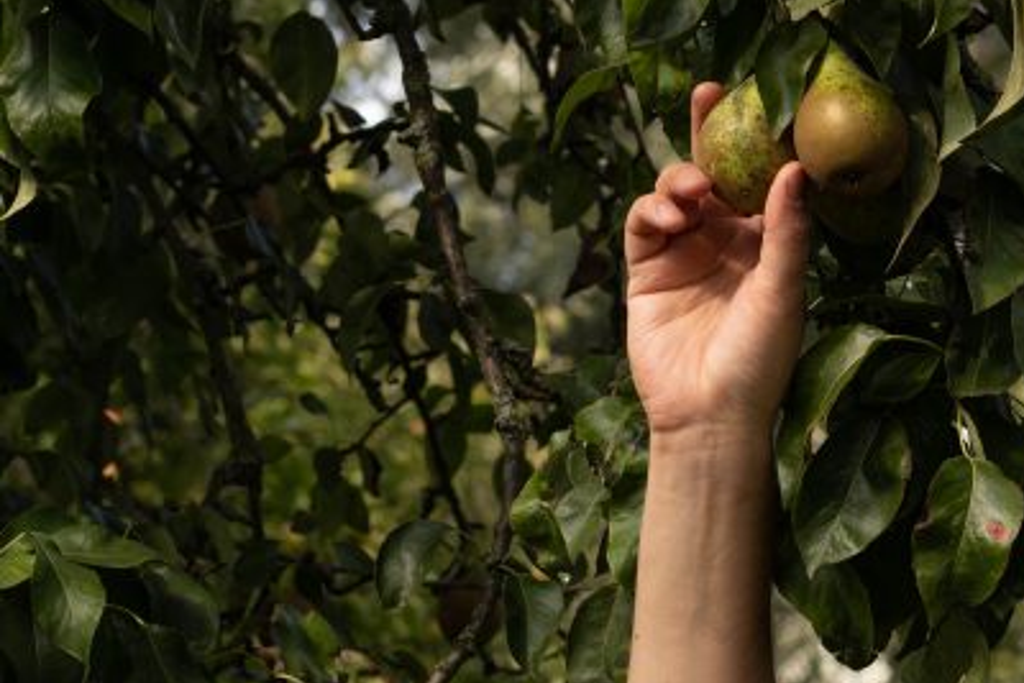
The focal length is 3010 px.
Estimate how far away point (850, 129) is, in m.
1.47
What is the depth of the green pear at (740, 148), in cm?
153.9
